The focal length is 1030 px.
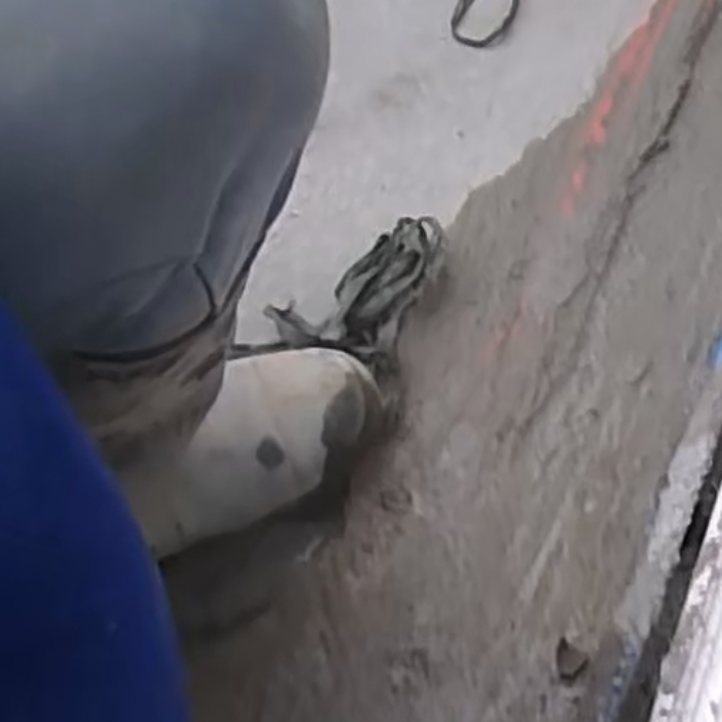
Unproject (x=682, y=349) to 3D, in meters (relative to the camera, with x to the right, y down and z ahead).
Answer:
(0.255, -0.009, 0.802)

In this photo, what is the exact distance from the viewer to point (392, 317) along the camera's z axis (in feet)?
2.664

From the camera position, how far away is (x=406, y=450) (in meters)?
0.786

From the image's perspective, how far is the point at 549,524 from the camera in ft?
2.497

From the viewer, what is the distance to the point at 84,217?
0.371 metres

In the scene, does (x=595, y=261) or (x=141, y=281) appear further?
(x=595, y=261)

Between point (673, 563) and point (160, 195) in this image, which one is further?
point (673, 563)

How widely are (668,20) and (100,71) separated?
0.736 meters

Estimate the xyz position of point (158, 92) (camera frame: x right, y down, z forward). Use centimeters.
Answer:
(-6.7, -9.0, 34.5)

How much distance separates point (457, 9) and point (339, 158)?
19.8 cm

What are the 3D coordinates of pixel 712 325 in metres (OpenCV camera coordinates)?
(0.279, -0.028, 0.798)

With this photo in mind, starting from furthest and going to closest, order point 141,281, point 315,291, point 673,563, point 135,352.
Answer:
point 315,291, point 673,563, point 135,352, point 141,281

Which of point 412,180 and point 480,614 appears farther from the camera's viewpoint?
point 412,180

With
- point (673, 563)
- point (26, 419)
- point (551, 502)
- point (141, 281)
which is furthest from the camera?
point (551, 502)

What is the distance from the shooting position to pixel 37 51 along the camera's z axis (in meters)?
0.329

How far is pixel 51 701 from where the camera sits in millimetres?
377

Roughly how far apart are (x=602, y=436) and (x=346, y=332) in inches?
8.23

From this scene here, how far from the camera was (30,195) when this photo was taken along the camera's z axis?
0.358 m

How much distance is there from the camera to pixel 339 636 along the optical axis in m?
0.738

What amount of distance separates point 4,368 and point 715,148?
727 millimetres

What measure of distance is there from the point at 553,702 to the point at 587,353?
0.806 ft

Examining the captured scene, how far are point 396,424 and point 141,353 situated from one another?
0.354 meters

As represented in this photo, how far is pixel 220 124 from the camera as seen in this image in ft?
1.189
